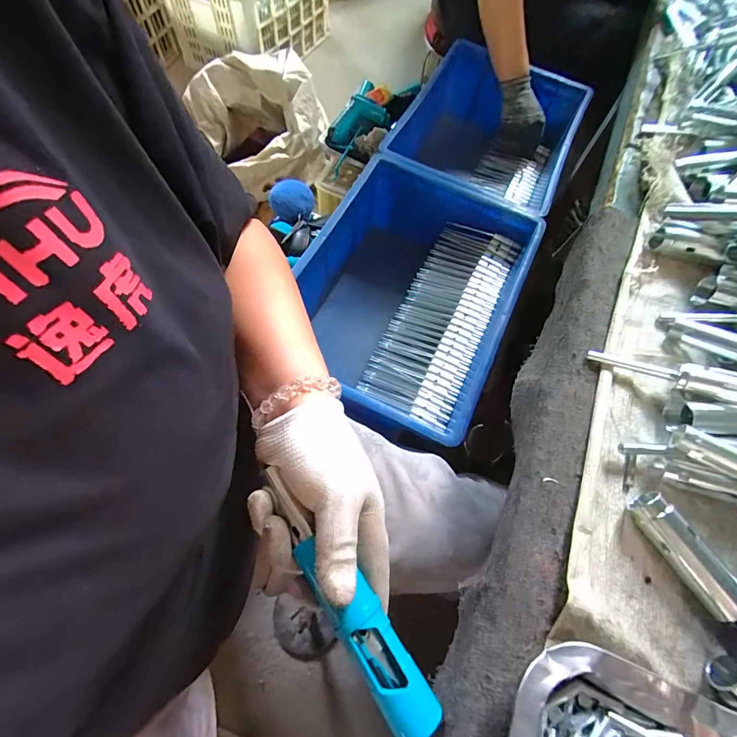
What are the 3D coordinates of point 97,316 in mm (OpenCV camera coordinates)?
(-108, -20, 149)

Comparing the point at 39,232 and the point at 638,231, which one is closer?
the point at 39,232

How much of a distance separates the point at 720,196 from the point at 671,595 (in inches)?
13.23

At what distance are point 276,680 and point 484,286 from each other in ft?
2.500

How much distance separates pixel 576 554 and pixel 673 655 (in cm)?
7.2

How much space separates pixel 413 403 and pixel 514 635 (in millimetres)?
303

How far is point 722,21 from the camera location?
0.505 metres

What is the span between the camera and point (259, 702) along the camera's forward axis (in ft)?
2.103

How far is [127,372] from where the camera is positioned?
0.522ft

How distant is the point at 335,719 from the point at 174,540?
2.267 feet

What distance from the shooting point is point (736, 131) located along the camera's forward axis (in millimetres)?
404

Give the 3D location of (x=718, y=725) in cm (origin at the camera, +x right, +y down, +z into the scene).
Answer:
(17.3, 17.7, 18.6)

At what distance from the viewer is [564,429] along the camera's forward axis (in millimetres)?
265

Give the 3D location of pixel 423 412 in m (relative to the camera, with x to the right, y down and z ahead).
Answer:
(0.073, 0.058, 0.490)

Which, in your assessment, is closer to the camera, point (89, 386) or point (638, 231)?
point (89, 386)

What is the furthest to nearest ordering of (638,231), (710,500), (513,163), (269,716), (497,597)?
(513,163)
(269,716)
(638,231)
(710,500)
(497,597)

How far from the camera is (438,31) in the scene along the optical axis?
878 mm

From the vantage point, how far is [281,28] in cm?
113.5

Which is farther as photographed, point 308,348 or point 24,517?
point 308,348

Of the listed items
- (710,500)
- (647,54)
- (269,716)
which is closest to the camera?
(710,500)

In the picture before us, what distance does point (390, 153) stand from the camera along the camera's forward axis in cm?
60.6

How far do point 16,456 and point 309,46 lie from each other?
1633 mm

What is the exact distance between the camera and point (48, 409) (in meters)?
0.143
